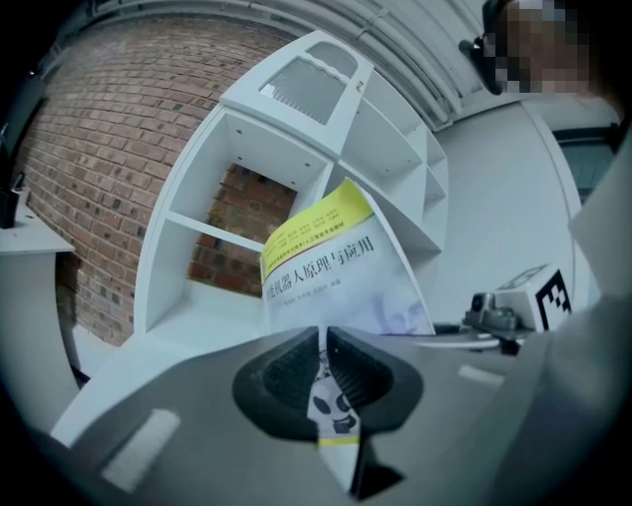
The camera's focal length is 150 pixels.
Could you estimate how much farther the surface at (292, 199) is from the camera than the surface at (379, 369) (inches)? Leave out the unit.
21.4

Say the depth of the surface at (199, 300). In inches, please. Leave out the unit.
15.5

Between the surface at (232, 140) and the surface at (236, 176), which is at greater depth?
surface at (236, 176)

